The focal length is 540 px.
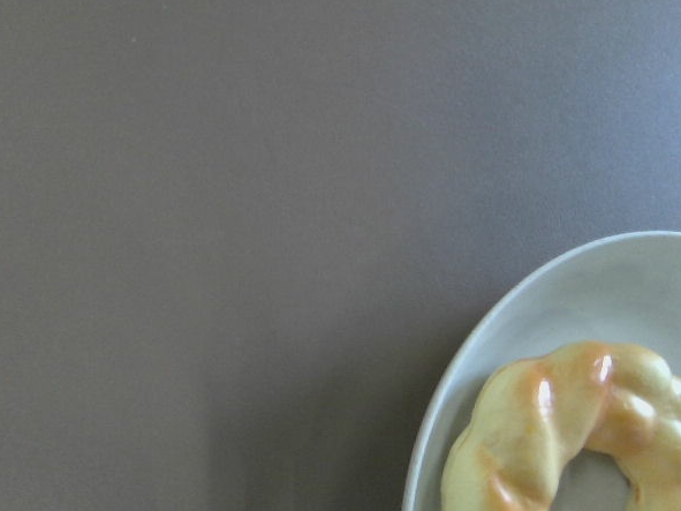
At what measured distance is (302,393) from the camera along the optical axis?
0.171 meters

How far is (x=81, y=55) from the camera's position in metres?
0.174

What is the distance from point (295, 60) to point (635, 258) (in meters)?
0.136

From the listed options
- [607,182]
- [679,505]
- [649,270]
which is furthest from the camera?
[607,182]

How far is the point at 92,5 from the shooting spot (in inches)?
7.00

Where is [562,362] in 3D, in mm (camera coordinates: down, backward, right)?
(32, -159, 66)

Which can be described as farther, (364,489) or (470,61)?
(470,61)

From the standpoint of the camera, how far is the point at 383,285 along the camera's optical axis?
183mm

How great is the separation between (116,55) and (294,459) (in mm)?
142

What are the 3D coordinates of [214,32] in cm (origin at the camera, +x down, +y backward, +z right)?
(-7.6, -18.6, -4.3)

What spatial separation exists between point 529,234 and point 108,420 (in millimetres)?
156

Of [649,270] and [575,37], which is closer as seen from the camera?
[649,270]

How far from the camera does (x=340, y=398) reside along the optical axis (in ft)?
0.569

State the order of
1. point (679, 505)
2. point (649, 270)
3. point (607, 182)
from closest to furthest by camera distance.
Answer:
1. point (679, 505)
2. point (649, 270)
3. point (607, 182)

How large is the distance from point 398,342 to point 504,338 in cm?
3.4

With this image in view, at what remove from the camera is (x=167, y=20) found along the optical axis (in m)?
0.183

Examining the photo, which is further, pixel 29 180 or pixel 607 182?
pixel 607 182

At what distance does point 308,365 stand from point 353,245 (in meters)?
0.043

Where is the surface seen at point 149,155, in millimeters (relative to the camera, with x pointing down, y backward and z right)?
(-32, -173, -62)

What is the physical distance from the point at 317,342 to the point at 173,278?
0.050 metres

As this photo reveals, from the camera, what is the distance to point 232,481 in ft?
0.530

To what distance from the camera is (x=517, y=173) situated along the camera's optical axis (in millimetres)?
203

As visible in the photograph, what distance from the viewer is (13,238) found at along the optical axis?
160 mm
